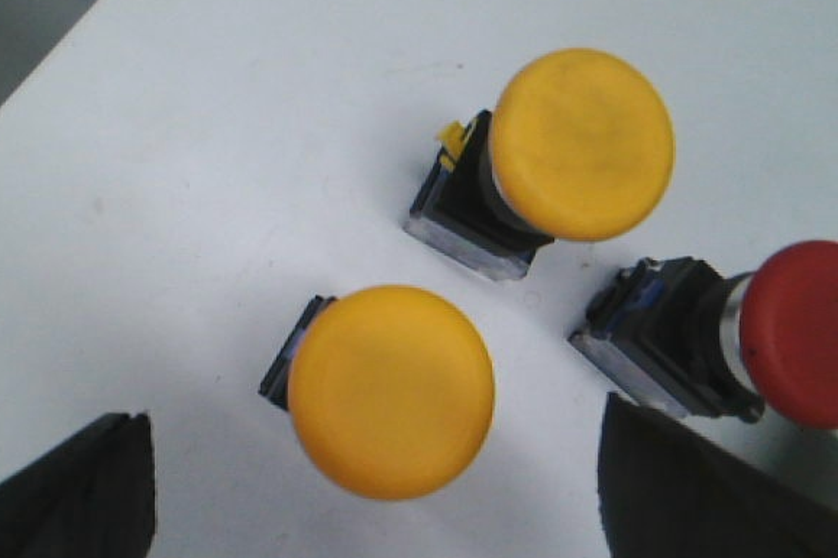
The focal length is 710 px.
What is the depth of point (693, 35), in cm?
23.7
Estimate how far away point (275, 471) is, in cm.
19.7
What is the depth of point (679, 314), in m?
0.184
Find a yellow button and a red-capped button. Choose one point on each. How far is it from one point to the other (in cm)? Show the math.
Yellow button: at (392, 375), depth ≈ 12.8 cm
Red-capped button: at (788, 328), depth ≈ 14.7 cm
Difference in the image plane ≈ 8.2 cm
Depth difference = 14.7 - 12.8 = 1.9 cm
Distance = √(difference in the image plane² + depth difference²) = √(8.2² + 1.9²) = 8.4 cm
